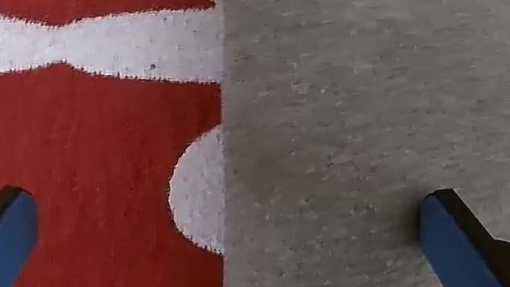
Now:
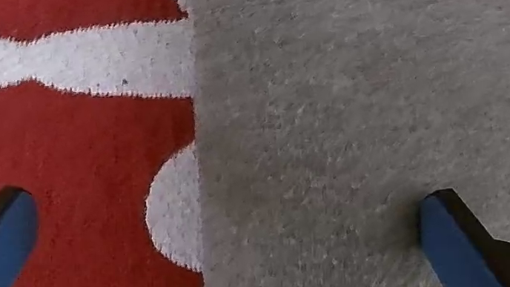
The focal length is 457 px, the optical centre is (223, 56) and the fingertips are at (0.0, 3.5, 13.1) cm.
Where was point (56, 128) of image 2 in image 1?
[84, 110]
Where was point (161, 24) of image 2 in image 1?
[189, 12]
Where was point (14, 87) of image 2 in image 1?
[44, 69]
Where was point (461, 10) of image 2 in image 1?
[477, 5]
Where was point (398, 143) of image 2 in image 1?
[417, 125]
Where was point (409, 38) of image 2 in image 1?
[426, 28]
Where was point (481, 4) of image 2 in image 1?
[496, 0]
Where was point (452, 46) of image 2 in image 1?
[468, 37]
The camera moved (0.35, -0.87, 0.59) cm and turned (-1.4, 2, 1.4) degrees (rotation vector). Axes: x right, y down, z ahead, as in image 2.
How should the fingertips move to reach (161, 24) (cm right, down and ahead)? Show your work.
Match in image 1: (189, 12)
Lens distortion: small
Without the rotation = (189, 12) rotated by (1.4, -2, -1.4) degrees = (172, 2)
Shift in y = 2 - 24 = -22 px
Pixels from centre = 2 - 56 = -54 px
Depth = (focal length * move down - pixels from centre * move ahead) / shift = (457 * (-0.87) - (-54) * 0.59) / (-22) = (-397.59 - (-31.86)) / (-22) = -365.73 / (-22) = 16.6 cm
Right of the camera = (x - centre x) * depth / focal length = (161 - 223) * 16.6 / 457 = -2.3 cm
Down from the camera = (y - centre y) * depth / focal length = (24 - 56) * 16.6 / 457 = -1.2 cm
From the fingertips = (right, down, depth) - fingertips = (-2.3, -1.2, 16.6) - (0.0, 3.5, 13.1) = (-2.3, -4.7, 3.5) cm
Between the fingers? no
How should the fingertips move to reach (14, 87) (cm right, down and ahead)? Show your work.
Match in image 1: (44, 69)
Lens distortion: too large to triangulate
Depth ~ 15.5 cm
Right of the camera ~ -7.7 cm
Down from the camera ~ 1.2 cm
From the fingertips = (right, down, depth) - fingertips = (-7.7, 1.2, 15.5) - (0.0, 3.5, 13.1) = (-7.7, -2.3, 2.4) cm
Between the fingers? no
